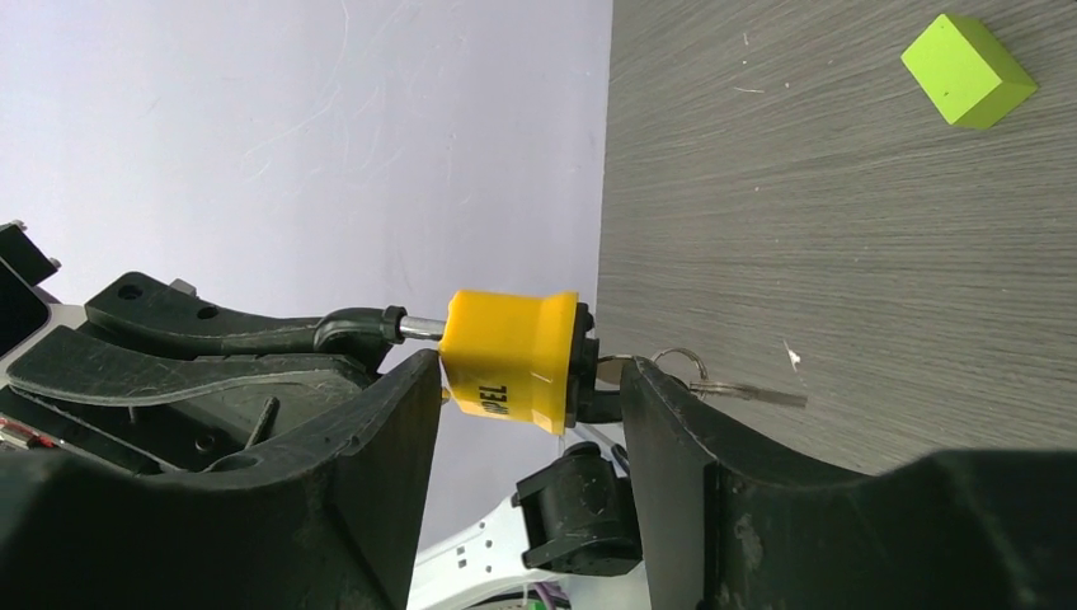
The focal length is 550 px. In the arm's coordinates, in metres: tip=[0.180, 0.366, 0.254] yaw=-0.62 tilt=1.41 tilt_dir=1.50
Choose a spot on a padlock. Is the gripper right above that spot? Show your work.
Padlock: pixel (508, 356)
Going straight down, the gripper lands at: (530, 368)
Offset right in the image ≈ 0.012 m (measured parallel to the ground, though from here the point appears left of the landing spot)
Offset up in the image ≈ 0.002 m
Image right, in the arm's axes = (cos(yaw), sin(yaw)) = (cos(-0.62), sin(-0.62)) = (0.814, -0.581)
Image up, in the arm's axes = (-sin(yaw), cos(yaw)) = (0.581, 0.814)
Move = offset right × image right + offset up × image up = 0.012 × (0.814, -0.581) + 0.002 × (0.581, 0.814) = (0.011, -0.005) m
New position = tip + move = (0.180, 0.366) + (0.011, -0.005) = (0.191, 0.361) m
Distance to move = √(0.011² + (-0.005)²) = 0.012 m
Lined up (within 0.02 m)? 0.012 < 0.02, so yes
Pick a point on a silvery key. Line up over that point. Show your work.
Silvery key: pixel (752, 394)
Going straight down, the gripper lands at: (530, 368)
Offset right in the image ≈ -0.194 m (measured parallel to the ground, though from here the point appears right of the landing spot)
Offset up in the image ≈ -0.016 m
Image right, in the arm's axes = (cos(yaw), sin(yaw)) = (cos(-0.62), sin(-0.62)) = (0.814, -0.581)
Image up, in the arm's axes = (-sin(yaw), cos(yaw)) = (0.581, 0.814)
Move = offset right × image right + offset up × image up = -0.194 × (0.814, -0.581) + (-0.016) × (0.581, 0.814) = (-0.167, 0.100) m
New position = tip + move = (0.180, 0.366) + (-0.167, 0.100) = (0.013, 0.466) m
Distance to move = √((-0.167)² + 0.100²) = 0.195 m
Lined up already (within 0.02 m)? 0.195 ≥ 0.02, so no
